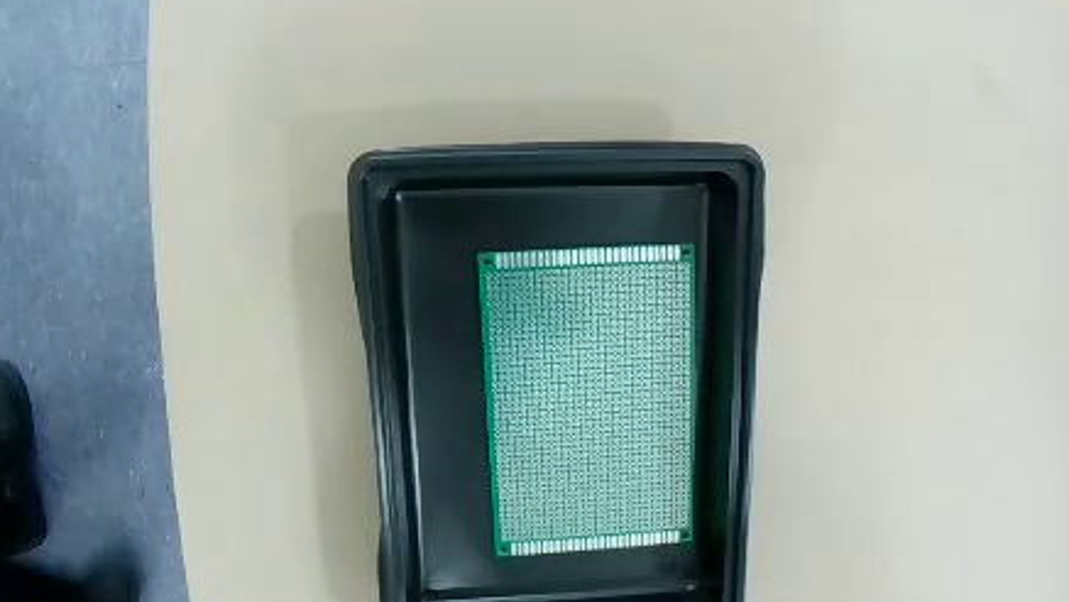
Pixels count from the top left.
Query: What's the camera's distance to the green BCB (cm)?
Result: 33 cm
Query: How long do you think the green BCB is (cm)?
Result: 12 cm
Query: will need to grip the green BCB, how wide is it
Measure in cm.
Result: 8 cm
